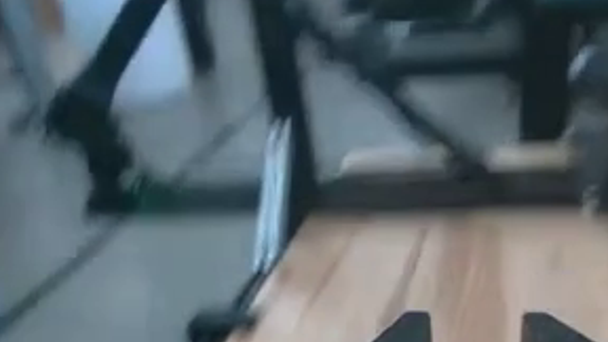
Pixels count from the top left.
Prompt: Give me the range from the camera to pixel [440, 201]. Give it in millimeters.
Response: 731mm

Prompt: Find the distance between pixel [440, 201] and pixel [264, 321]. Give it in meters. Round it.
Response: 0.24m

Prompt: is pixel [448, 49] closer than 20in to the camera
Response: no

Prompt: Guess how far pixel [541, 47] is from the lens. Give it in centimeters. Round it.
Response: 113cm

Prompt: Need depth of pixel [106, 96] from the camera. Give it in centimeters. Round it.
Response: 80cm

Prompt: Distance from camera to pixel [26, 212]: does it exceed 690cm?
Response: no

